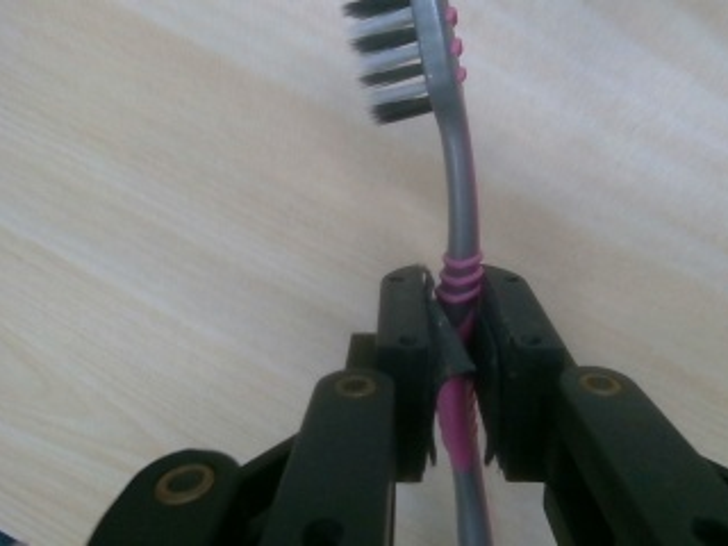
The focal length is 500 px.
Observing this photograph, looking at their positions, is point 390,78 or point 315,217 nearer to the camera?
point 390,78

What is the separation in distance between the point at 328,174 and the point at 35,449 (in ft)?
0.502

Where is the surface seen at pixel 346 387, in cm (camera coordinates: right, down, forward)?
(-0.2, 1.6, 6.8)

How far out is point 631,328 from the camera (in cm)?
14.2

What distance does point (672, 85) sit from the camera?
130mm

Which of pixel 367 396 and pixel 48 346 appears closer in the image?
pixel 367 396

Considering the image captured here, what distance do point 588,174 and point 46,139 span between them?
17.5 centimetres

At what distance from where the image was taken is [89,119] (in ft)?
0.555

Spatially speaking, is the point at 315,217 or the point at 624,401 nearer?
the point at 624,401

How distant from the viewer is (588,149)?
13.7 centimetres

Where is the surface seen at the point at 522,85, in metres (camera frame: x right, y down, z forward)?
(0.046, -0.054, 0.139)

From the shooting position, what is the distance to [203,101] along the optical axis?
16.0 centimetres

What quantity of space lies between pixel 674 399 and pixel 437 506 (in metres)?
0.083

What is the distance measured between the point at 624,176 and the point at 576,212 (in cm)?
1.7

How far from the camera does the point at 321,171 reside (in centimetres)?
15.5

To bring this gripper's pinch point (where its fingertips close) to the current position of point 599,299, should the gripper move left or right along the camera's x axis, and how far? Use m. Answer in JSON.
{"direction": "right", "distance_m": 0.052}

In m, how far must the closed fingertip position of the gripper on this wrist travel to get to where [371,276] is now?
0.048

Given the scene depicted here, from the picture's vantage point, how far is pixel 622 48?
0.131 metres

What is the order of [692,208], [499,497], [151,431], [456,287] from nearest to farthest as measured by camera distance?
[456,287], [692,208], [499,497], [151,431]

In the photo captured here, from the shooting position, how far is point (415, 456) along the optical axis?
0.078 metres

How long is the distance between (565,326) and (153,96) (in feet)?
0.487

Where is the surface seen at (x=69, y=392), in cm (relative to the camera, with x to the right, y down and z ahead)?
(-10.6, 4.3, 18.7)

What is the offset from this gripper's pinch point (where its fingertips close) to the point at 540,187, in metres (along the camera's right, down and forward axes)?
(0.034, -0.032, 0.030)

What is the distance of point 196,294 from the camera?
171 millimetres

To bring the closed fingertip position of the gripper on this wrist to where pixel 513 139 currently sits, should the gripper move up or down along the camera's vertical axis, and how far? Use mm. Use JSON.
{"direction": "up", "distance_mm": 45}

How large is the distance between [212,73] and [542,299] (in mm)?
124

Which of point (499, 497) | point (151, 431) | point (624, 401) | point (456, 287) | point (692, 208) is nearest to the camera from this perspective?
point (624, 401)
